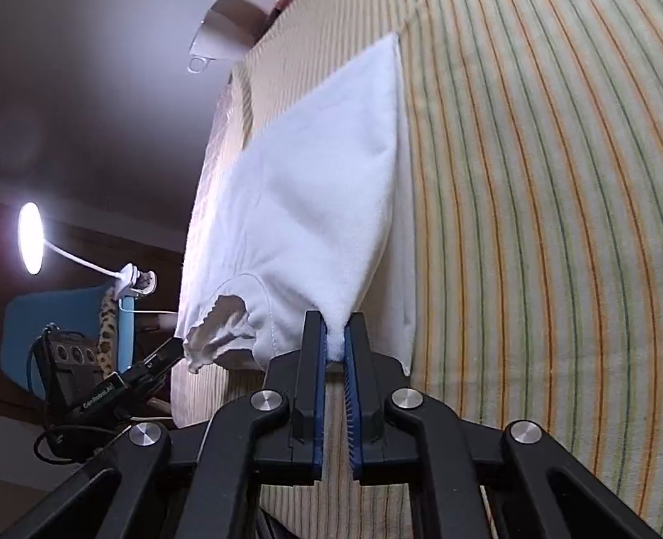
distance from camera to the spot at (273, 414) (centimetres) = 7.7
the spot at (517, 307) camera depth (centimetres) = 13.1
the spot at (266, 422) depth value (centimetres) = 7.6
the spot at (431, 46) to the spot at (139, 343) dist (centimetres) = 90.6
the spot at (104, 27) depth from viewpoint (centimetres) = 53.9
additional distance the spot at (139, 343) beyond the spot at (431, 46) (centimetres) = 66.6
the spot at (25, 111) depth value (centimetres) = 77.8
